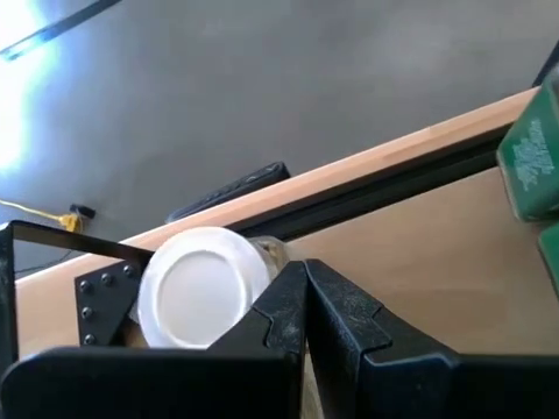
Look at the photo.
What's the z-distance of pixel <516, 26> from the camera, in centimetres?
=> 105.9
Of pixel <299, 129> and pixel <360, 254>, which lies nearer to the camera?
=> pixel <360, 254>
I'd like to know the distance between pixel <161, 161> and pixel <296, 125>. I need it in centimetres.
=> 48.3
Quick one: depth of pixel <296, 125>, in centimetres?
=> 117.4
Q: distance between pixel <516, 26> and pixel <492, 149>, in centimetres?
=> 110.0
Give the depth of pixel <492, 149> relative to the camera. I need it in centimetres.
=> 21.9
